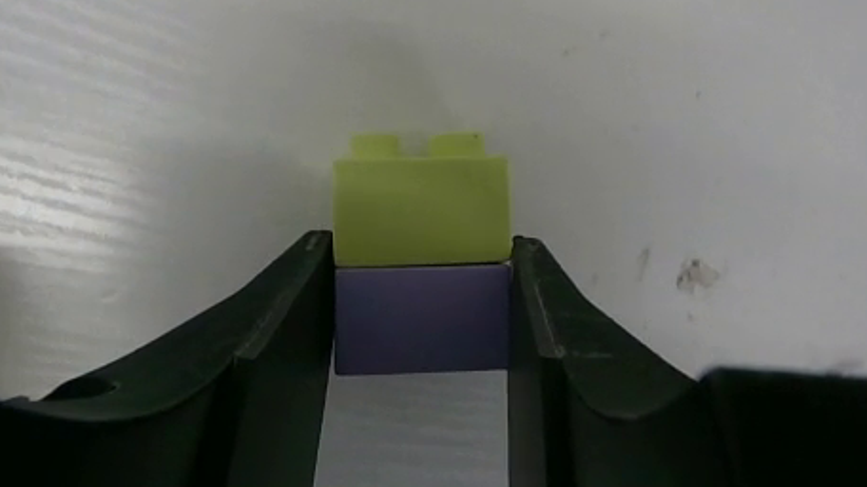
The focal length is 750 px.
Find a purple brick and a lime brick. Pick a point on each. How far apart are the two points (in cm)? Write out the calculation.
Purple brick: pixel (404, 318), depth ≈ 13.3 cm
Lime brick: pixel (436, 208), depth ≈ 13.3 cm
Offset across the image ≈ 2.0 cm
Depth offset = 13.3 - 13.3 = 0.0 cm
Straight-line distance = √(offset across the image² + depth offset²) = √(2.0² + 0.0²) = 2.0 cm
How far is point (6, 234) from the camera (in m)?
0.143
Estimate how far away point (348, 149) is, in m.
0.160
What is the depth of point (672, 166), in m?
0.181
